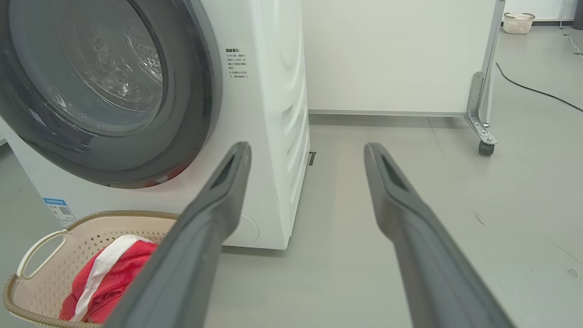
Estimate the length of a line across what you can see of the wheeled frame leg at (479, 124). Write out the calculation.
Physical size ~ 24.4 cm
Opposite edges: (472, 80), (485, 155)
Size in pixels = sqrt((485 - 472)**2 + (155 - 80)**2) = 76 px
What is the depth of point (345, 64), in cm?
96.8
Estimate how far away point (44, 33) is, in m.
0.480
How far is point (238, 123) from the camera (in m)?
0.474
